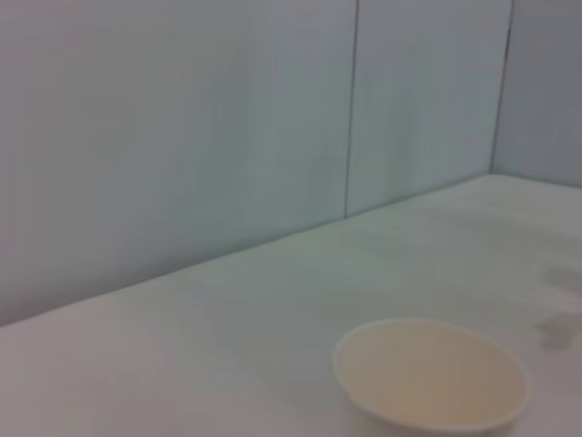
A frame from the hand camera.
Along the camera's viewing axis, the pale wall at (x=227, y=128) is 0.498 metres out.
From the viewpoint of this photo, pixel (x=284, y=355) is 0.358 metres away.
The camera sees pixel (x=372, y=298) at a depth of 0.445 metres.
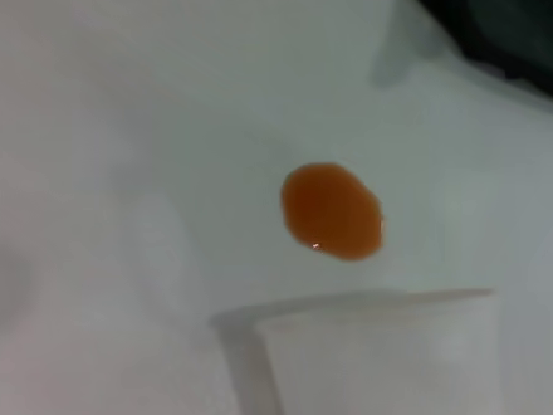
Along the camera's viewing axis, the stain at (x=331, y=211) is 0.281 metres out.
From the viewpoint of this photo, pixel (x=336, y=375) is 0.265 metres away.
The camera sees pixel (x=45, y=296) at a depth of 0.244 metres.
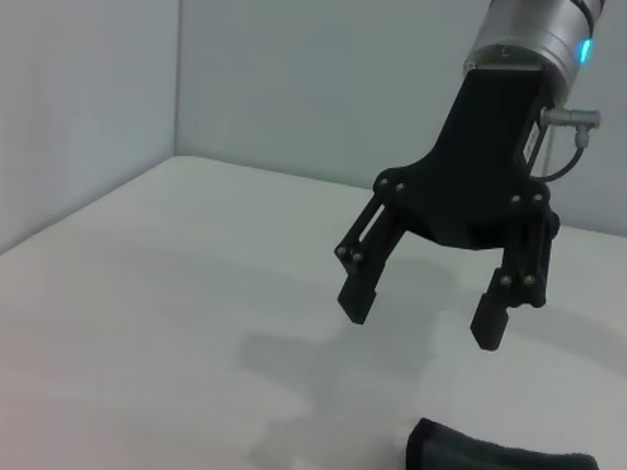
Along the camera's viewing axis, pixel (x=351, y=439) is 0.537 metres out.
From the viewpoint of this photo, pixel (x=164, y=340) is 0.622 metres away.
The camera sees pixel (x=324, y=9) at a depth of 0.884 metres.
